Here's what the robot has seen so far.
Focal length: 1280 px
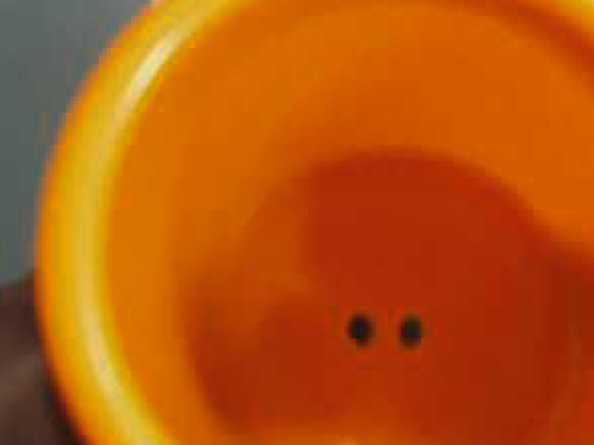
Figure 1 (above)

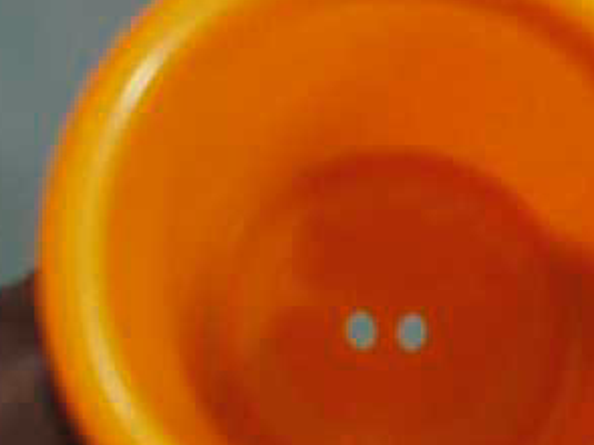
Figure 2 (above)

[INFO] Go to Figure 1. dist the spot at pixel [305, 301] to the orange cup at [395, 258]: 12 millimeters
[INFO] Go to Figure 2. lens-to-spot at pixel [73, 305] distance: 100 millimeters
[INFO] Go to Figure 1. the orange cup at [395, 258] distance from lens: 153 millimeters
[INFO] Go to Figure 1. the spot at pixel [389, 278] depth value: 154 millimeters
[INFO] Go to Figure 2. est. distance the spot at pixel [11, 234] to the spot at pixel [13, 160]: 18 millimeters
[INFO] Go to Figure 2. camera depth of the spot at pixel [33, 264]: 297 millimeters
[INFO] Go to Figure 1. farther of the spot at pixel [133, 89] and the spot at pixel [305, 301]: the spot at pixel [305, 301]
